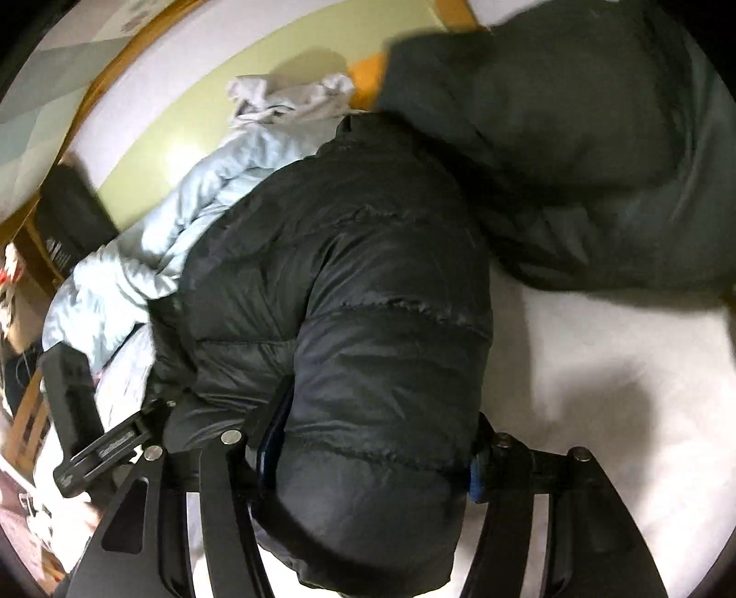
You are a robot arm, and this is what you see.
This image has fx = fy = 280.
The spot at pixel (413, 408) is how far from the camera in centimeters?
around 7.7 centimetres
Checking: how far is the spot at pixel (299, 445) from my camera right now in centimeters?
around 8.1 centimetres
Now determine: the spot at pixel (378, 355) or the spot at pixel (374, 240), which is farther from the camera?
the spot at pixel (374, 240)
